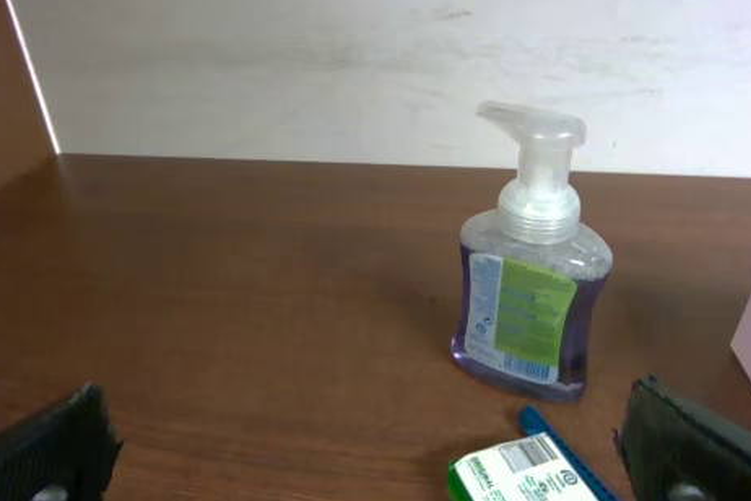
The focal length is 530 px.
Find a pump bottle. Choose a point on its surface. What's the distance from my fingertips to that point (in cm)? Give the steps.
Where the fingertips would meet: at (366, 411), depth ≈ 9.5 cm
Pump bottle: at (535, 256), depth ≈ 27.2 cm
Forward = object depth - fingertip depth = 27.2 - 9.5 = 17.7 cm
Right of the fingertips ≈ 8.5 cm
Down from the fingertips ≈ -1.7 cm
Total distance = √(forward² + right² + down²) = √(17.7² + 8.5² + (-1.7)²) = 19.7 cm
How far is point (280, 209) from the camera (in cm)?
54.9
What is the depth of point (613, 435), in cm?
29.0
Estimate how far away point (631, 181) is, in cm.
57.3
